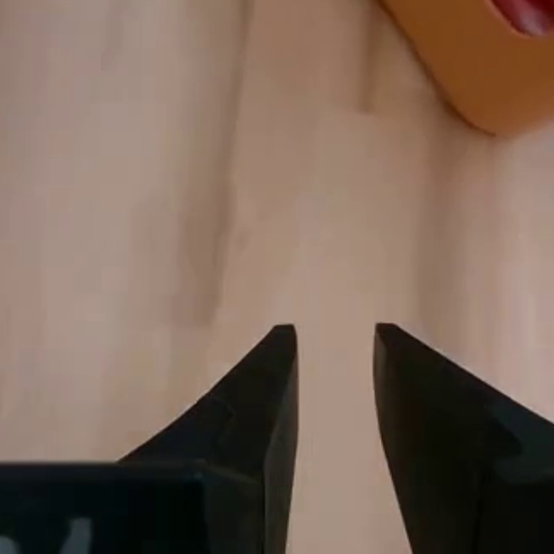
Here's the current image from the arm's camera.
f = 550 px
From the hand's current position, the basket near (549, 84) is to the right.
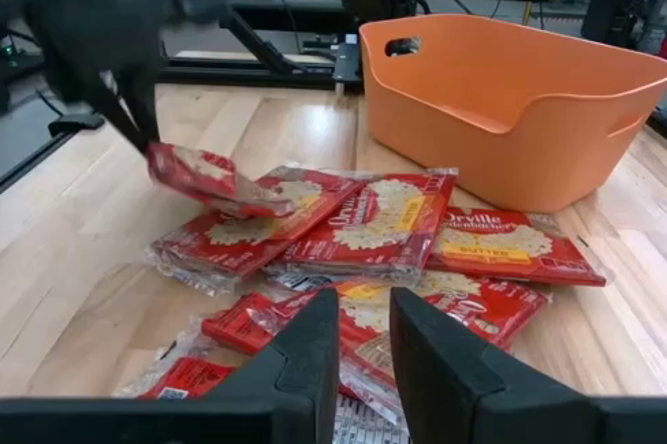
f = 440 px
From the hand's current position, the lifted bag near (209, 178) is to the left.
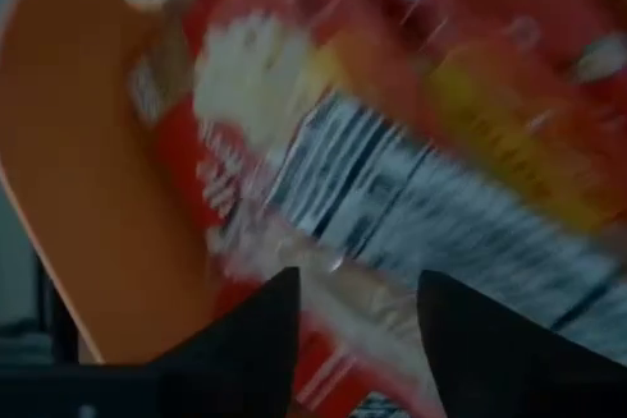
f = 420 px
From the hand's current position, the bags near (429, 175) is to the right.
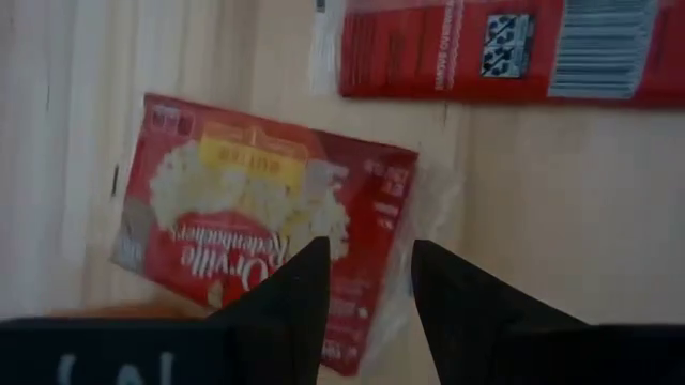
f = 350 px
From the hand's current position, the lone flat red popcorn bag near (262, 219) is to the left.
